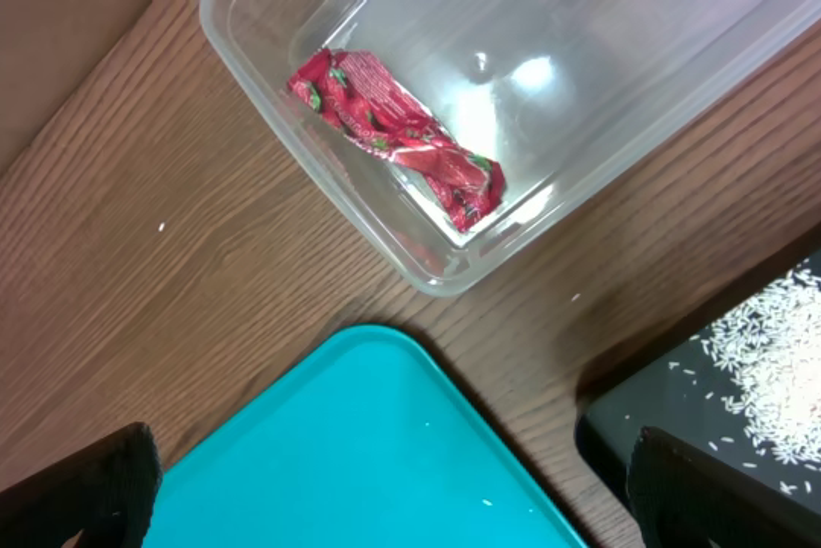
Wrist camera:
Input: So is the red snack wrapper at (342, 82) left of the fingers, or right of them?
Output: Left
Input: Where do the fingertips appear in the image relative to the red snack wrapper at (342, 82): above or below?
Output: Below
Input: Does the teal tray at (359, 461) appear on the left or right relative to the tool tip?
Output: Left
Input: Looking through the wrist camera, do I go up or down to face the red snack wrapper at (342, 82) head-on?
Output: Up
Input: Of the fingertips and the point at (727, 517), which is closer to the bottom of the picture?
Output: The point at (727, 517)
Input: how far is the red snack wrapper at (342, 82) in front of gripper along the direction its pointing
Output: 22.0 cm
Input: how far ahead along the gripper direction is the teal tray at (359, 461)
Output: 19.4 cm
